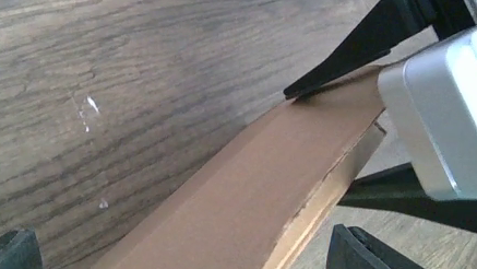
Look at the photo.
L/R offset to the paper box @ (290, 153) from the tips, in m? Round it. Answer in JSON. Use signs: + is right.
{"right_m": 0.04}
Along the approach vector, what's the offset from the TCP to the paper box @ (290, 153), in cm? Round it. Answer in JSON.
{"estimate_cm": 8}
